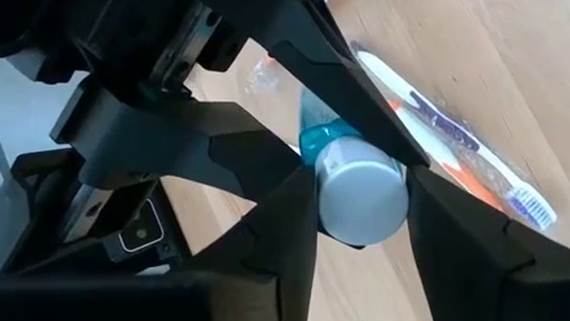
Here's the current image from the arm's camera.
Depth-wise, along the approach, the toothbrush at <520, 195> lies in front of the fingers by 149 millimeters.
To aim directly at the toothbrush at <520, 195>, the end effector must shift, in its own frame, down.
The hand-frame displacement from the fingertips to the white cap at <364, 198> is 1 millimeter left, 1 millimeter down and 5 millimeters back.
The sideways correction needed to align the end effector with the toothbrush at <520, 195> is 119 millimeters right.
